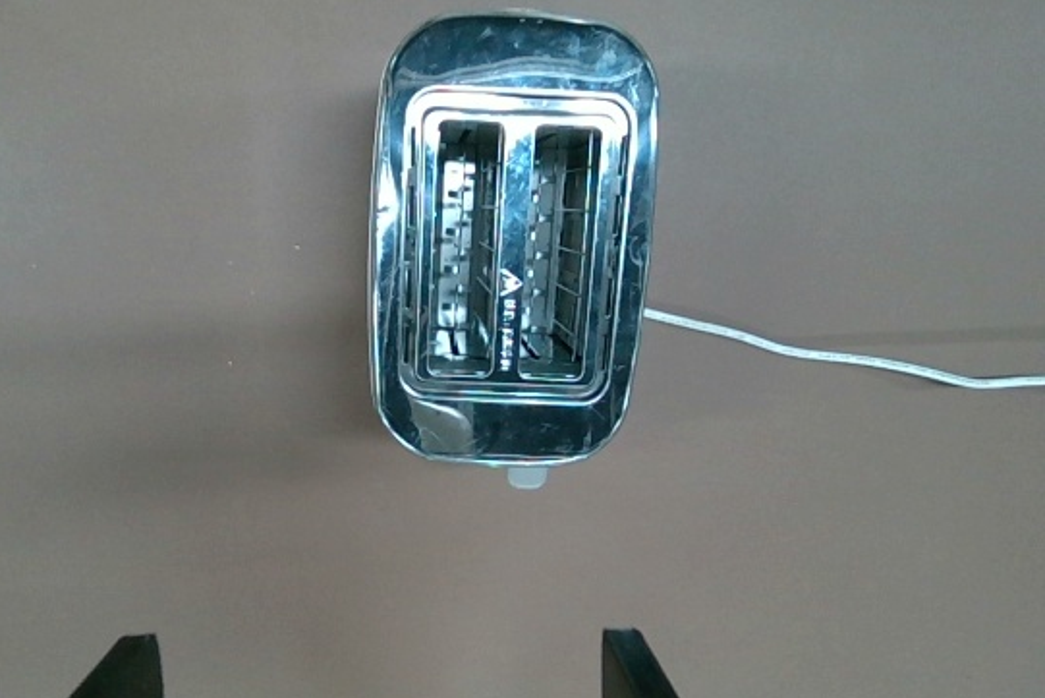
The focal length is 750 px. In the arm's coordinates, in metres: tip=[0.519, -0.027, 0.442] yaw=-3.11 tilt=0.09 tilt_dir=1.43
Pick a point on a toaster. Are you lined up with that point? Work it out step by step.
Toaster: pixel (514, 283)
Spot straight below the gripper: (414, 383)
Error right in the image ≈ 0.056 m
Error up in the image ≈ 0.054 m
Image right, in the arm's axes = (cos(yaw), sin(yaw)) = (cos(-3.11), sin(-3.11)) = (-1.000, -0.032)
Image up, in the arm's axes = (-sin(yaw), cos(yaw)) = (0.032, -1.000)
Move = error right * image right + error up * image up = 0.056 * (-1.000, -0.032) + 0.054 * (0.032, -1.000) = (-0.054, -0.056) m
Goal = tip + move = (0.519, -0.027) + (-0.054, -0.056) = (0.465, -0.083) m
Length of the move = sqrt((-0.054)^2 + (-0.056)^2) = 0.078 m
Lined up (within 0.02 m)? 0.078 >= 0.02, so no
